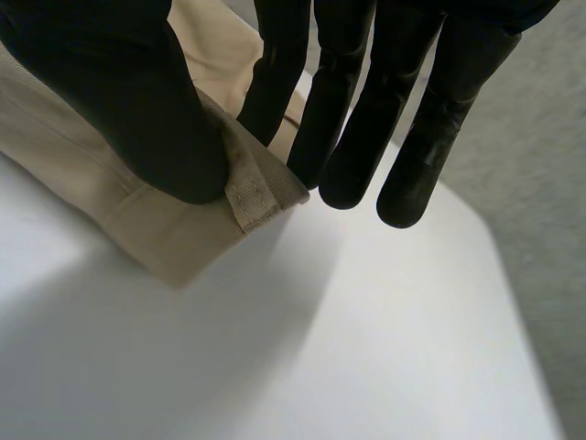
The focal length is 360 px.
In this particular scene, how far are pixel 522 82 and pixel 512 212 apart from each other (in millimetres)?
210

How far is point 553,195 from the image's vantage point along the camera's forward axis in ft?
1.905

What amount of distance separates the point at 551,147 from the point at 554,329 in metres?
0.360

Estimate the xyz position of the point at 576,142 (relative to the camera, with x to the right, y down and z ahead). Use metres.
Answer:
(0.433, -0.113, 0.540)

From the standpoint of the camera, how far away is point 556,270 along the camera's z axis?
2.066ft

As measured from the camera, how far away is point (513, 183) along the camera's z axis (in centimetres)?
59.3

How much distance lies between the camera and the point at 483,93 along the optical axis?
551mm

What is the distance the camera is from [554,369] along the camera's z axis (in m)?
0.718

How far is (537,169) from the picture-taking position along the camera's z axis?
0.572 meters

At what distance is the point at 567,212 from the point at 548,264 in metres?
0.102

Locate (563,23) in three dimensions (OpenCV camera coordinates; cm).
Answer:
(37.4, -26.4, 48.9)

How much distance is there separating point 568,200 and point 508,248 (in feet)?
0.396

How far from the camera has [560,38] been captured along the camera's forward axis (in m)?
0.496

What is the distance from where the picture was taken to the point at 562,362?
2.319 ft

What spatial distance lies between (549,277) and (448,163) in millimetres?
279

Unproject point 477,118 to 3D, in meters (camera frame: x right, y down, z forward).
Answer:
(0.298, -0.156, 0.569)

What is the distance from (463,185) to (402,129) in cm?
14.4

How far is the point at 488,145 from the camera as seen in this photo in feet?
1.905
